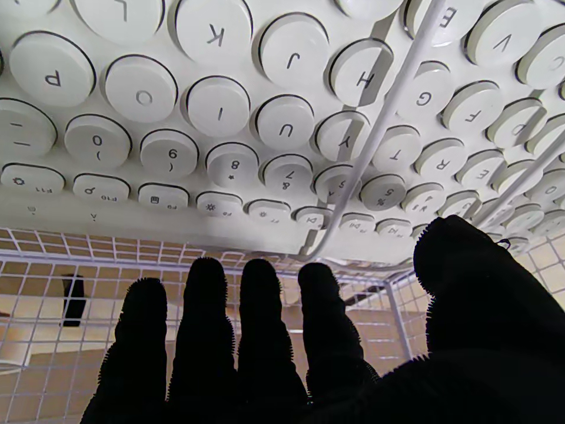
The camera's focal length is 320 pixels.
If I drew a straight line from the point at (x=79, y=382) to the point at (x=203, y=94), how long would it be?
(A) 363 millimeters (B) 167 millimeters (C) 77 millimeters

(A) 363 millimeters

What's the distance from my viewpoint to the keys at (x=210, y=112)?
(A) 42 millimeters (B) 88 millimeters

(B) 88 millimeters

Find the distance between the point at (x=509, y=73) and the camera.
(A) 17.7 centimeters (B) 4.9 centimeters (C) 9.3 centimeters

(C) 9.3 centimeters

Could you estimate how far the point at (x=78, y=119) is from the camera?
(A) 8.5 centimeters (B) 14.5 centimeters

(A) 8.5 centimeters

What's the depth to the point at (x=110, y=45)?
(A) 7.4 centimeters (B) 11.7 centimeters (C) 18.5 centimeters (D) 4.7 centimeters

(A) 7.4 centimeters

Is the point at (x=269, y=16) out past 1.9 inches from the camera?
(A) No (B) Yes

(B) Yes

